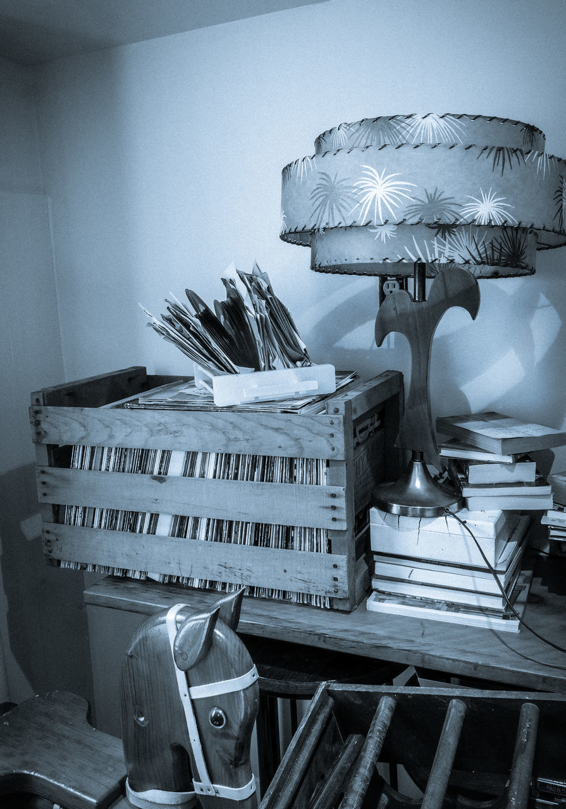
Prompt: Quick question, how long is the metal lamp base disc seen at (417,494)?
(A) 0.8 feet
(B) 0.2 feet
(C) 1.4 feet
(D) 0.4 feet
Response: (D)

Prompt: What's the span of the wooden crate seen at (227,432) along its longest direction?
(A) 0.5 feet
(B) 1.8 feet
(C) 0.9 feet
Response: (B)

